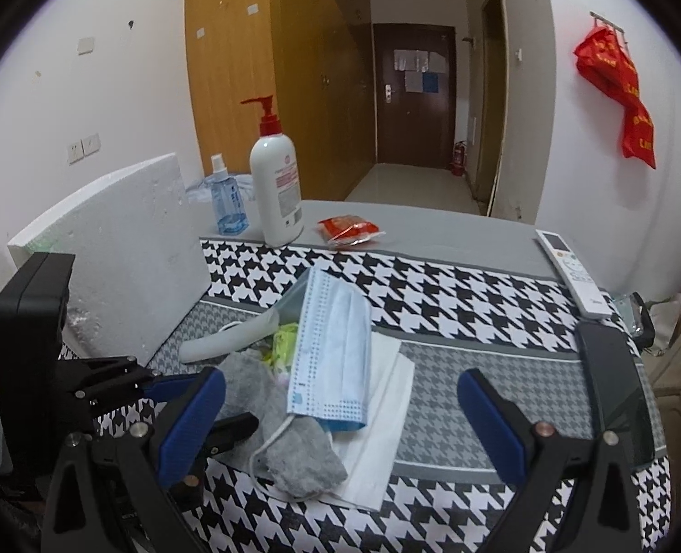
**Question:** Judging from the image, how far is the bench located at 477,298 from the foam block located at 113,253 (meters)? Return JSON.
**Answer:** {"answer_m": 0.344}

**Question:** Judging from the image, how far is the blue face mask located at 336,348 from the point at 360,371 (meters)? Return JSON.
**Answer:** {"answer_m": 0.019}

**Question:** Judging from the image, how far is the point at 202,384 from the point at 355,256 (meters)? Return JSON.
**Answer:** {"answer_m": 0.266}

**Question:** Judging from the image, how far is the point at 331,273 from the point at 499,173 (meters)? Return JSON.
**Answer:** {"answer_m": 1.892}

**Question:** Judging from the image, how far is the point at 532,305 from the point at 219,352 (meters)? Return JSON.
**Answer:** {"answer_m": 0.314}

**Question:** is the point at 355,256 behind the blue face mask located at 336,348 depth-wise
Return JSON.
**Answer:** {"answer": true}

